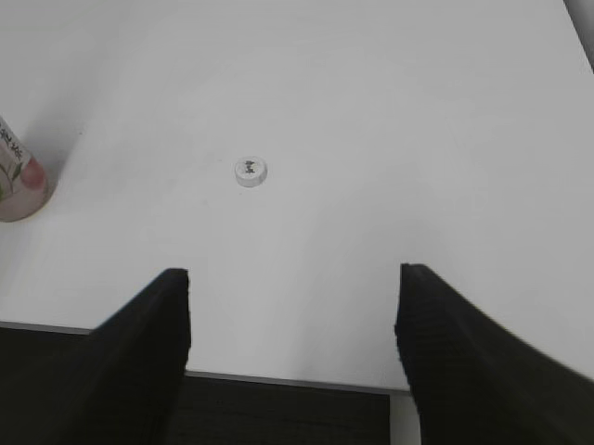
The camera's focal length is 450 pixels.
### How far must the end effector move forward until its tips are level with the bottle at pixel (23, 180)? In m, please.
0.278

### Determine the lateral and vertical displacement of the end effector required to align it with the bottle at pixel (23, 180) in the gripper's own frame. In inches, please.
left: 9.0 / down: 2.8

